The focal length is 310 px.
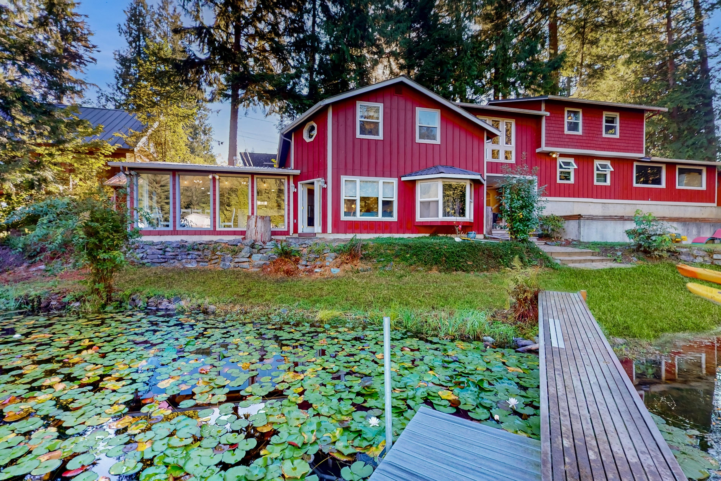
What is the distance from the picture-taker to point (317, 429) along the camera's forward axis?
2.17m

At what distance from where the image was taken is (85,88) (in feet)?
38.7

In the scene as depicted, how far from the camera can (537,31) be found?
739 inches

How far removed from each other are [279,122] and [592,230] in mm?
16325

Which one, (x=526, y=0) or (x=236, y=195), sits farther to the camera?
(x=526, y=0)

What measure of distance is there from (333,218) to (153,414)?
28.4 feet

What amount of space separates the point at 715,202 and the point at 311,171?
2012 centimetres

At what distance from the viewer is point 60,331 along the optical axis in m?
4.28

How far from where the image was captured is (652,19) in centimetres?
1794

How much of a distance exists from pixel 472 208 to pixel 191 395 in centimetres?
1018

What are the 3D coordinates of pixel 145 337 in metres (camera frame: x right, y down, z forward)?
(-2.86, 1.28, 4.09)

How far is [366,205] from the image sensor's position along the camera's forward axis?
10977mm

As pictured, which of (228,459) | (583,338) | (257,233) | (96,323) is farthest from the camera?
(257,233)

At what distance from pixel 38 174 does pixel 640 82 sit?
2956 centimetres

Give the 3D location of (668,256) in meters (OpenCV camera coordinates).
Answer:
(8.66, 0.46, 8.66)

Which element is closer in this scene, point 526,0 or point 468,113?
point 468,113

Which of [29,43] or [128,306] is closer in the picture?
[128,306]

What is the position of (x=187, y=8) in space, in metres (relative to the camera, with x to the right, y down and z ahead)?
(-8.77, -11.75, 15.59)

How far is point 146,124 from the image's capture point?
19156 millimetres

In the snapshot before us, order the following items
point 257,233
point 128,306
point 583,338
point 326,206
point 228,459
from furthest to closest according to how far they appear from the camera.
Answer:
point 326,206, point 257,233, point 128,306, point 583,338, point 228,459

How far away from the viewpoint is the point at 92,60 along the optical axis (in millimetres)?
12391

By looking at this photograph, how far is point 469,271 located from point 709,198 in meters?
16.7

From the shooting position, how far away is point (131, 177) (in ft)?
21.6
